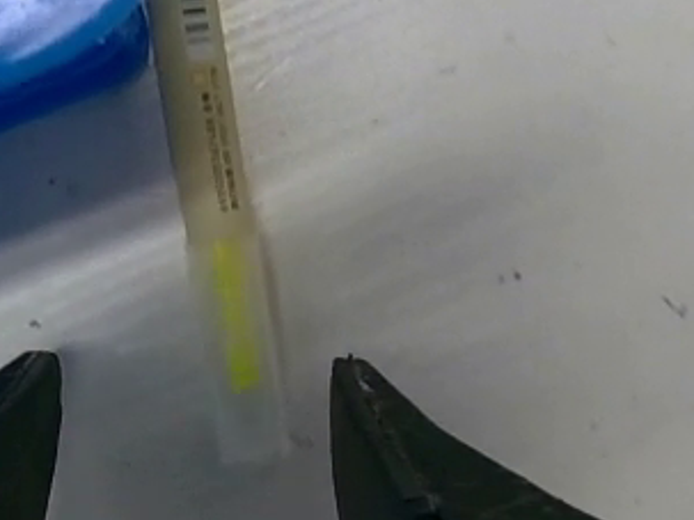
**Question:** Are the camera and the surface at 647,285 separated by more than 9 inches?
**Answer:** no

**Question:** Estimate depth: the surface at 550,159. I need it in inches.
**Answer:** Maybe 6.3 inches.

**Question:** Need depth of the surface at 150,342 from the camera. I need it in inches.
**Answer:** Maybe 6.0 inches.

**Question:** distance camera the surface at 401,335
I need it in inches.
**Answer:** It's roughly 6.3 inches from the lens.

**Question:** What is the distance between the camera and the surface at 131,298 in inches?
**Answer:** I'd say 6.0 inches.

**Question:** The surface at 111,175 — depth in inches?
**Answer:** Close to 5.8 inches.

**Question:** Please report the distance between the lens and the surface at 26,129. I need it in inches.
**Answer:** Roughly 5.7 inches.

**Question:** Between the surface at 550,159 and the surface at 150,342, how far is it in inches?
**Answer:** About 3.0 inches, straight-line.

